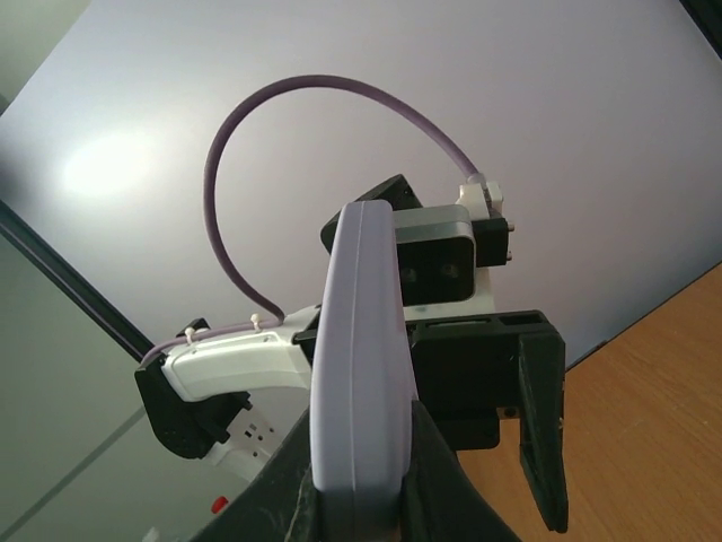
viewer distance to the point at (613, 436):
55 cm
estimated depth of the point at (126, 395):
95 cm
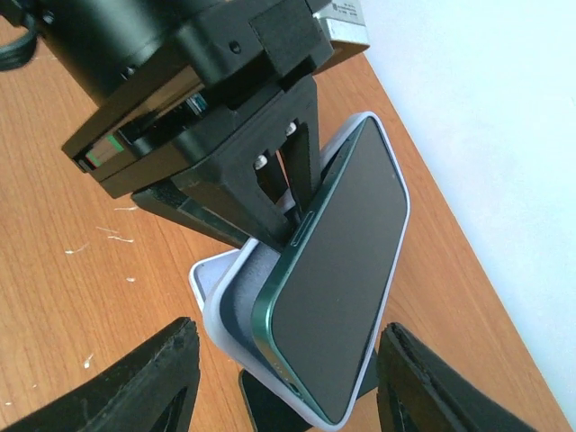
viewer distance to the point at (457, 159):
51 cm
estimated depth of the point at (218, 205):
11 cm
